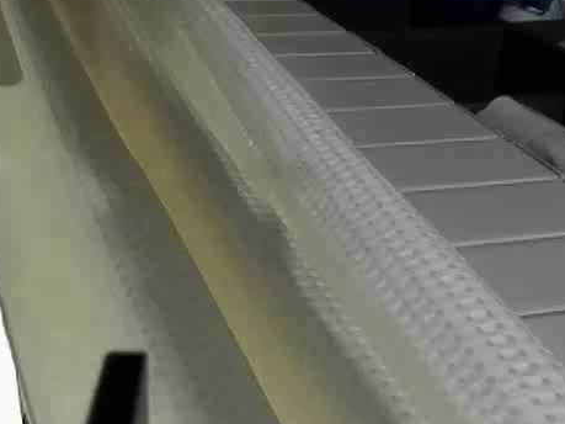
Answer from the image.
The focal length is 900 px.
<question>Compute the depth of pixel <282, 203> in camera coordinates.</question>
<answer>About 55.8 cm</answer>
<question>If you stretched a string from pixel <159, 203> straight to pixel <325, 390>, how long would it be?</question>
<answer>About 15.2 cm</answer>
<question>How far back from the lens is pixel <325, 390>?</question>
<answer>About 36.1 cm</answer>
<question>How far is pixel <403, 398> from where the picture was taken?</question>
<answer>About 35.9 cm</answer>
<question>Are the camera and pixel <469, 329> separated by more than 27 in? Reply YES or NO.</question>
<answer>NO</answer>
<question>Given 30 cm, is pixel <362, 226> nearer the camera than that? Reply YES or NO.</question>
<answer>NO</answer>
